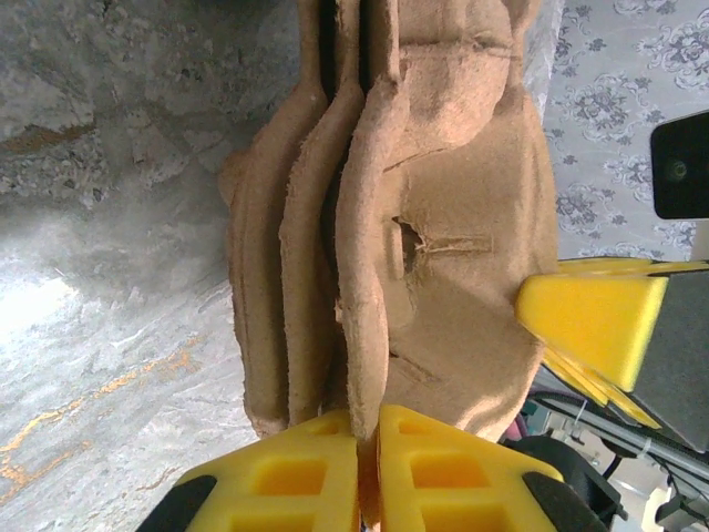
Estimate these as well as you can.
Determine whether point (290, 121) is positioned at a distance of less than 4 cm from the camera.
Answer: No
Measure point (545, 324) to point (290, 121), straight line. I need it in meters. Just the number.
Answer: 0.100
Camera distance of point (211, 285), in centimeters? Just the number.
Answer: 14.6
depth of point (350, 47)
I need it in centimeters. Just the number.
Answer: 7.5
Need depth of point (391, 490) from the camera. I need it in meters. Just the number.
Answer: 0.059
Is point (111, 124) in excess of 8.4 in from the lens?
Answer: No
